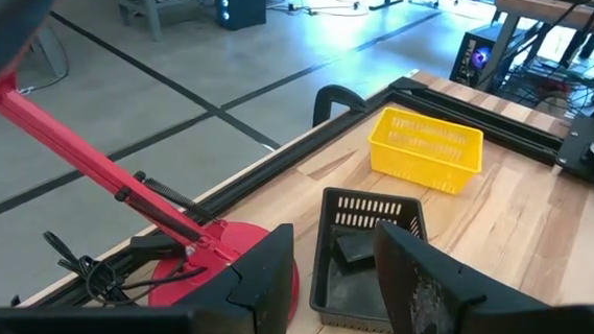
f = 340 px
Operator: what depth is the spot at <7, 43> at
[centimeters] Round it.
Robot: 21 centimeters.
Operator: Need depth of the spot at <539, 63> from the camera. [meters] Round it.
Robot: 2.42 meters.
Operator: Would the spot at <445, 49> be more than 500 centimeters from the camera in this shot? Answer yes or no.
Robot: No.
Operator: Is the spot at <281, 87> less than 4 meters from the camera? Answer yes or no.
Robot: Yes.
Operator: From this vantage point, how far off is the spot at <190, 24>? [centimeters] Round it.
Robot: 364 centimeters.
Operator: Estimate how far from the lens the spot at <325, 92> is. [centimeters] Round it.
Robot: 64 centimeters.
